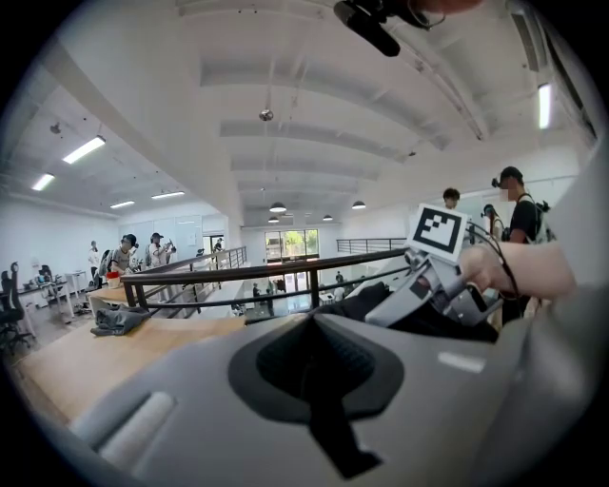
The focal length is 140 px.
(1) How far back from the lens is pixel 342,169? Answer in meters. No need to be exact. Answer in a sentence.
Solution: In camera coordinates, pixel 342,169 has a depth of 4.62 meters.
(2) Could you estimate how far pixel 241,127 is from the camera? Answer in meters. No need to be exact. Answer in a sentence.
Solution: Looking through the camera, pixel 241,127 is about 2.49 meters away.
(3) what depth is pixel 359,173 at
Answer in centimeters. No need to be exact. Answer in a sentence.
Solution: The camera sees pixel 359,173 at a depth of 480 centimeters.
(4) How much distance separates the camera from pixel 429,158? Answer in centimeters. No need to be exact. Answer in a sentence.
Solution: The distance from the camera to pixel 429,158 is 310 centimeters.
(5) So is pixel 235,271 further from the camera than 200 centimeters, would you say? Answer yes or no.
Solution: No.
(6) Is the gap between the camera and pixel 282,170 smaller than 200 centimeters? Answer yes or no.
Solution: No.
